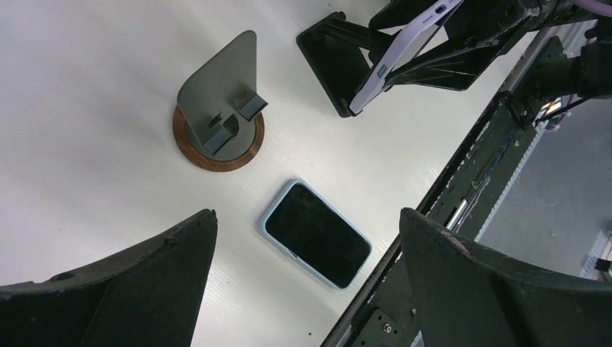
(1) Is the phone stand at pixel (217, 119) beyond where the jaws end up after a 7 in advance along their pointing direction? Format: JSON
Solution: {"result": false}
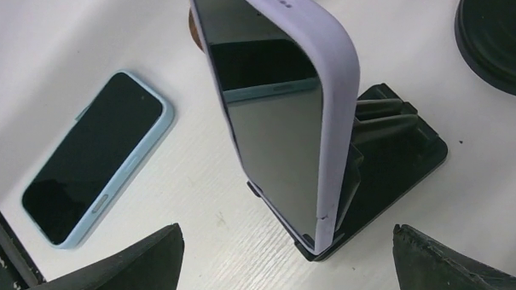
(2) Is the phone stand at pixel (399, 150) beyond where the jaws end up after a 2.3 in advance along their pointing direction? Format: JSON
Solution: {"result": true}
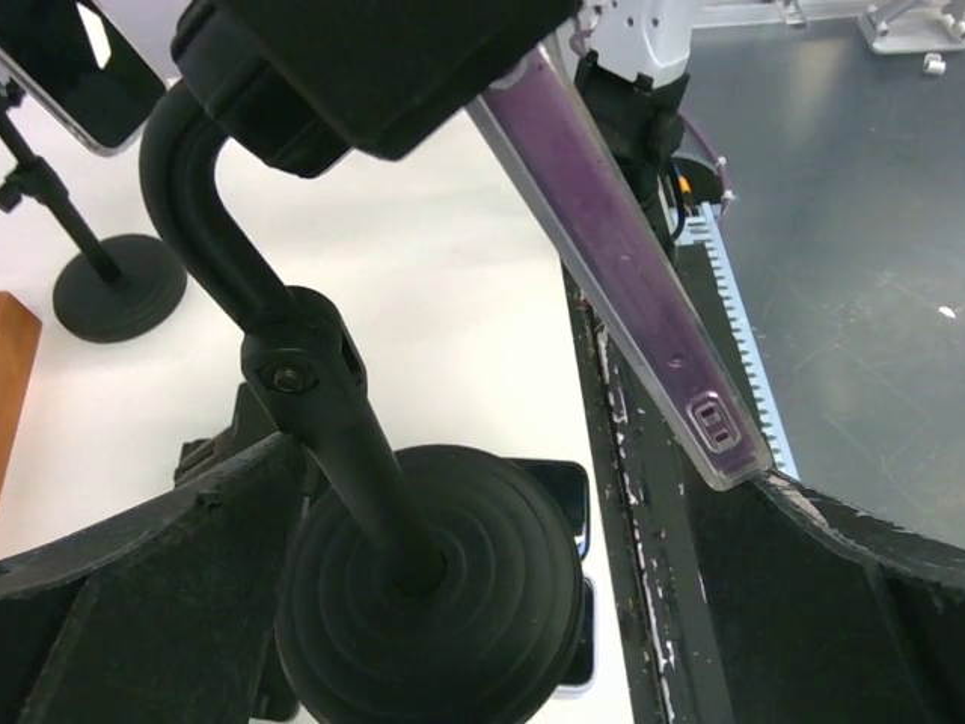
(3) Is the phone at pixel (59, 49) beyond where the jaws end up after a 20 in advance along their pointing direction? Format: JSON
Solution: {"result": false}
